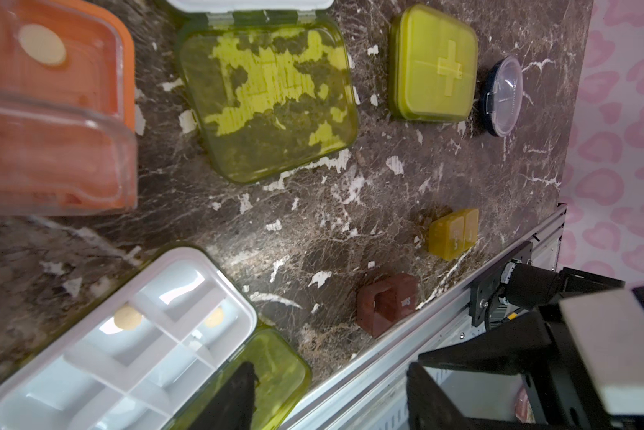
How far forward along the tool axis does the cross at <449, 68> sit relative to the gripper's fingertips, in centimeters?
About 17.7 cm.
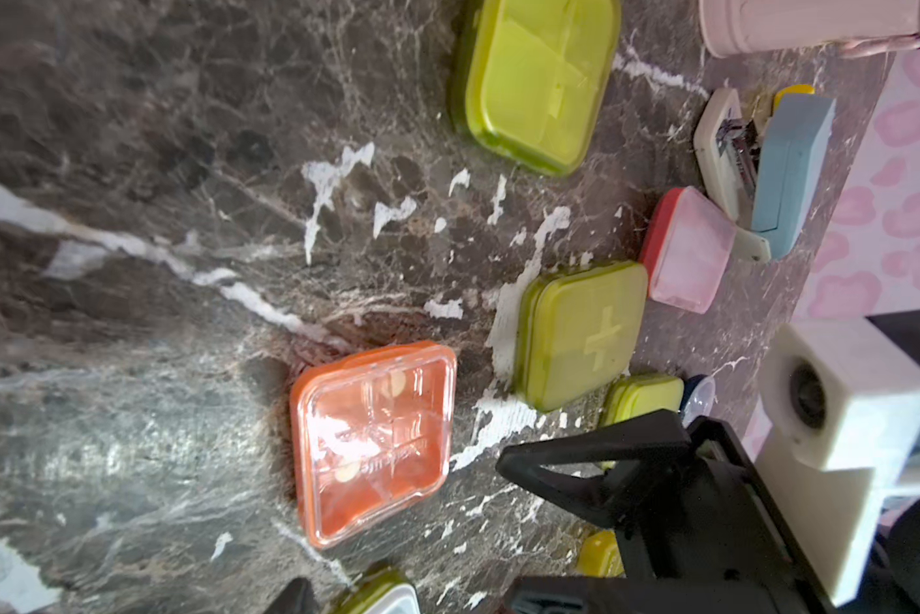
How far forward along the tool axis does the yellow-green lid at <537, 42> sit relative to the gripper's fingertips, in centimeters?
About 12.5 cm.
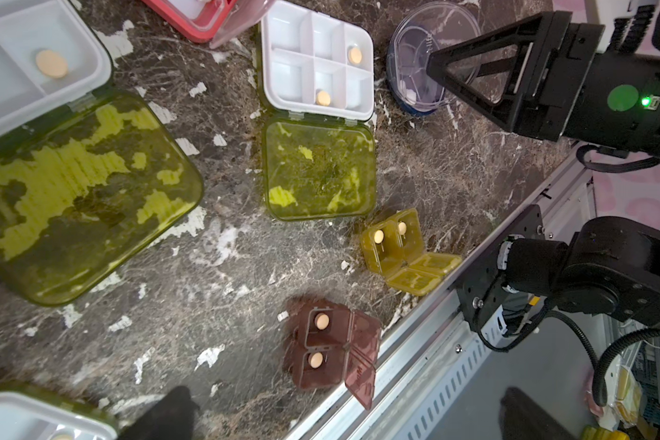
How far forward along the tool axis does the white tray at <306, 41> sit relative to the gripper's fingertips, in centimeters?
About 18.9 cm.
